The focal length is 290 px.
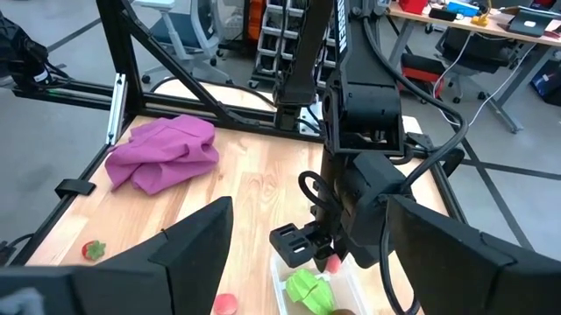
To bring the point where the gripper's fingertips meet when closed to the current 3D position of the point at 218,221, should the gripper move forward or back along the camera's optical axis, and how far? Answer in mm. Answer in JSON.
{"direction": "back", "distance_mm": 21}

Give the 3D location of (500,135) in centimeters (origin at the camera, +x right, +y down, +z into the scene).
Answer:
(194.3, -21.4, 249.8)

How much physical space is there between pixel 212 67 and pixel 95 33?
140.4cm

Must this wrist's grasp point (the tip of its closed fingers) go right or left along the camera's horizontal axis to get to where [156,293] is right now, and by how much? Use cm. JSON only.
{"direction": "left", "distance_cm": 3.5}

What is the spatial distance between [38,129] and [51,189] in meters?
0.548

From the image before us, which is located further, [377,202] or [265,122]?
[265,122]

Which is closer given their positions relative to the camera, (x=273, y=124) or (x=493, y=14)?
(x=273, y=124)

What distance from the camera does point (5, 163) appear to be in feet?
5.006

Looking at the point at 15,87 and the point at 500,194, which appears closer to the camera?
the point at 15,87

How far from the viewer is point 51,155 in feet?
5.253

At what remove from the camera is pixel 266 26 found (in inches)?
79.63

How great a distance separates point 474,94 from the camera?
2949 millimetres

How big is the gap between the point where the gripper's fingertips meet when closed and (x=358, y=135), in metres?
0.200

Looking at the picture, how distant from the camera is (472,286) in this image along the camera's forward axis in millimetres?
64

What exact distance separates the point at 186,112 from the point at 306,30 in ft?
1.155

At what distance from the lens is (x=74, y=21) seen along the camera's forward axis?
2.789 m

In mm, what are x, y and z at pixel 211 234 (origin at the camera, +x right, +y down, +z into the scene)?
(-20, 22, 83)

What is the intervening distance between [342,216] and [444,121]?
2.657m

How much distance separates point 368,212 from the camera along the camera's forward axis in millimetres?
243

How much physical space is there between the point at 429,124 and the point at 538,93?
1912 millimetres

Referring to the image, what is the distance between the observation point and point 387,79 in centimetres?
29.0

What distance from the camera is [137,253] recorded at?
64 mm

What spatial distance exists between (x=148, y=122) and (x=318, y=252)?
0.510 m

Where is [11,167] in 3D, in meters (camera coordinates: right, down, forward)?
(-1.443, 0.045, 1.508)

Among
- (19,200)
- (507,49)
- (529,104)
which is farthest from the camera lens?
(529,104)

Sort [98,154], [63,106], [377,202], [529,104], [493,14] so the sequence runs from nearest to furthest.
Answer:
[377,202], [98,154], [63,106], [493,14], [529,104]

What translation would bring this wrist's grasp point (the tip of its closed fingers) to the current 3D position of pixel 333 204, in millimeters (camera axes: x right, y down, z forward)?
(51, 34, 224)
